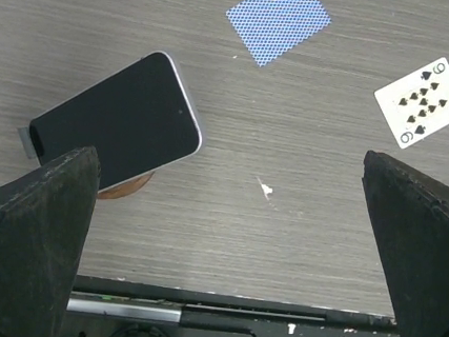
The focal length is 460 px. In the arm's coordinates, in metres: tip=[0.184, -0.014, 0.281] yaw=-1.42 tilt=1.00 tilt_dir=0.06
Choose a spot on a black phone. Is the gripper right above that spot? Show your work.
Black phone: at (118, 119)
Where the gripper would land: (189, 156)
Gap right in the picture ≈ -0.054 m
Gap up in the picture ≈ 0.025 m
Picture right, in the arm's axes = (cos(yaw), sin(yaw)) = (cos(-1.42), sin(-1.42)) = (0.150, -0.989)
Picture up, in the arm's axes = (-sin(yaw), cos(yaw)) = (0.989, 0.150)
Move = gap right * picture right + gap up * picture up = -0.054 * (0.150, -0.989) + 0.025 * (0.989, 0.150) = (0.017, 0.057) m
Target = tip + move = (0.184, -0.014) + (0.017, 0.057) = (0.201, 0.043) m
Distance to move = sqrt(0.017^2 + 0.057^2) = 0.059 m
Lined up (within 0.02 m)? 0.059 >= 0.02, so no
